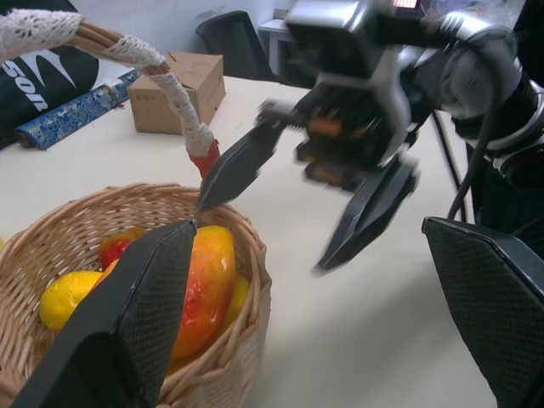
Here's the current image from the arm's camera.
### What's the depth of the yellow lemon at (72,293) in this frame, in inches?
about 10.4 inches

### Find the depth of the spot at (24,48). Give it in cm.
about 13.4 centimeters

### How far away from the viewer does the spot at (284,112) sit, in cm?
about 19.8 centimeters

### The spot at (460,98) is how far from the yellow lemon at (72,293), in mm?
about 318 millimeters

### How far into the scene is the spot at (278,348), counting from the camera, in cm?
about 28.4 centimeters

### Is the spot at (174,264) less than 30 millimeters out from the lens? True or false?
false

